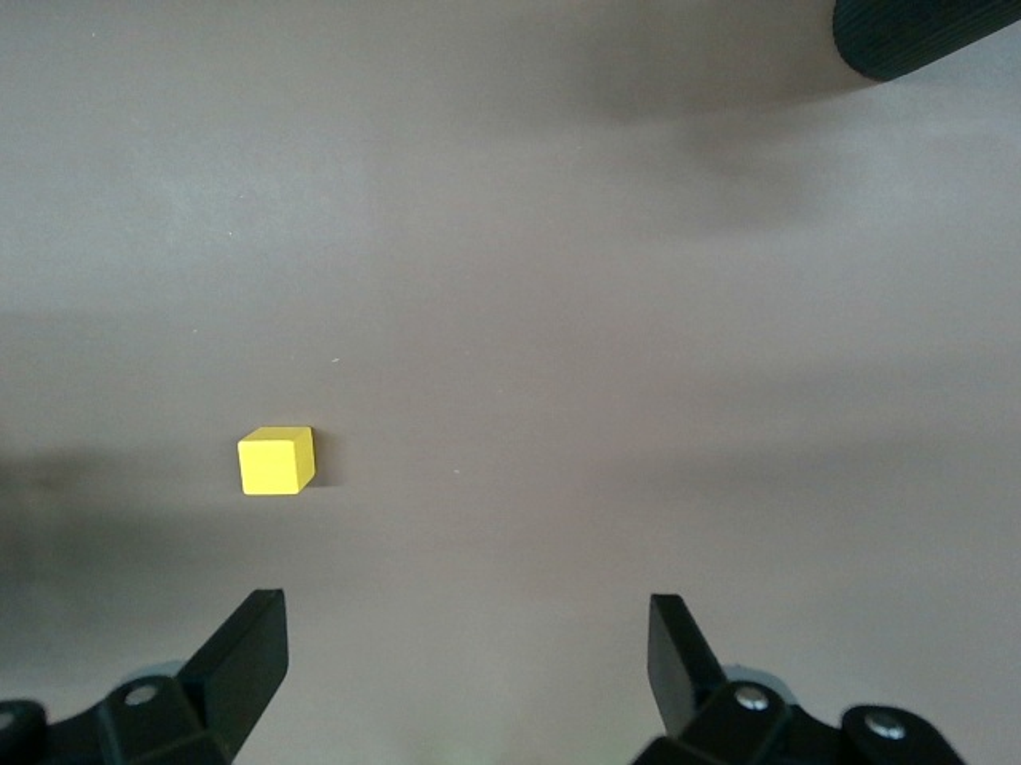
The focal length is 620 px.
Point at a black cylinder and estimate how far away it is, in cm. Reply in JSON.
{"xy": [887, 39], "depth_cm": 44.9}
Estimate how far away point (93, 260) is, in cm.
54.7
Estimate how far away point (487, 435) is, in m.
0.577
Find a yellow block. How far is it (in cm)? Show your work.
Pixel: (275, 455)
Endpoints: (240, 461), (313, 461)
Apparent size = 313 - 240 = 73 px
Physical size ≈ 6.2 cm
Depth = focal length * physical size / apparent size = 620 * 6.2 / 73 = 52.7 cm
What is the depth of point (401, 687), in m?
0.631
